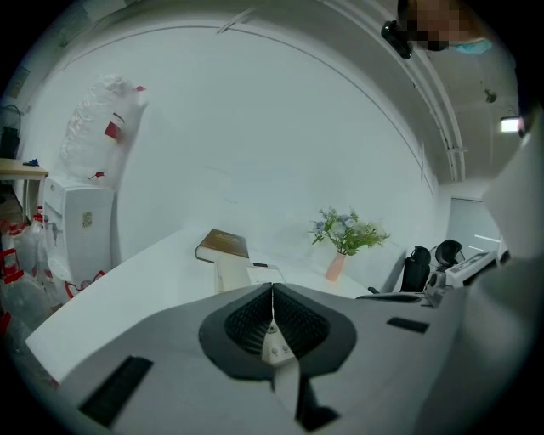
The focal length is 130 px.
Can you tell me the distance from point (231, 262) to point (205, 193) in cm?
39.1

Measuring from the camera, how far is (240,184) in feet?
1.819

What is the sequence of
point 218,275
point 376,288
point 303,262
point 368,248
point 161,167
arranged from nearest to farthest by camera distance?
point 218,275 → point 161,167 → point 303,262 → point 368,248 → point 376,288

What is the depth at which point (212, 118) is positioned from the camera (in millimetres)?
479

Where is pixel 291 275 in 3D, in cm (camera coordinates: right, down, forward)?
(7.8, 21.9, 46.6)

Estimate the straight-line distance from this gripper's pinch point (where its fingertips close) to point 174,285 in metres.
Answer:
0.251

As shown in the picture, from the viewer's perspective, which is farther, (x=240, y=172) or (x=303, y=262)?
(x=303, y=262)

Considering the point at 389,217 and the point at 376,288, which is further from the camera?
the point at 376,288

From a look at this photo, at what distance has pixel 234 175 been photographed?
0.542 meters

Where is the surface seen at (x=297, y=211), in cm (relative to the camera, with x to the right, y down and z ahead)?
(13.2, -3.8, 63.4)

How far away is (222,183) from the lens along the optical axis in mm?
535

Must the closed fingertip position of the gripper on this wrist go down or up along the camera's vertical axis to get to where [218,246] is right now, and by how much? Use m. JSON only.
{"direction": "down", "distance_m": 0.036}

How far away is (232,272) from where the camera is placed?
22.5 centimetres

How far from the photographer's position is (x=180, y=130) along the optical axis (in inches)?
17.74

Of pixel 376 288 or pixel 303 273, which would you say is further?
pixel 376 288

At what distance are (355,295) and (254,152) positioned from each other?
773mm

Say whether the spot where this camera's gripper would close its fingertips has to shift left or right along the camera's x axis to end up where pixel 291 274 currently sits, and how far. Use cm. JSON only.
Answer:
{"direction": "right", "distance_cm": 7.5}

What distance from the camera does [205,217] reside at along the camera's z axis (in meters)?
0.536

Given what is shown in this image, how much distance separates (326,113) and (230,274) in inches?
36.47

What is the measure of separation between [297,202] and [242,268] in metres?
0.462

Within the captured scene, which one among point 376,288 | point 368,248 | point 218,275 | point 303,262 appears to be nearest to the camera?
point 218,275

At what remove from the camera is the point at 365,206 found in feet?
2.477

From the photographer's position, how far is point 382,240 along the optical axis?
1.320 ft

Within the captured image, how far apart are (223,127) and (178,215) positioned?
1.480ft

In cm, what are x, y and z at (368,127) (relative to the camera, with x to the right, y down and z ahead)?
(72.5, -68.3, 69.4)

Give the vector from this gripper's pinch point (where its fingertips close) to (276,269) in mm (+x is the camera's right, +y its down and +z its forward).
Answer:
(7, 77, 204)

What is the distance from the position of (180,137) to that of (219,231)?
476mm
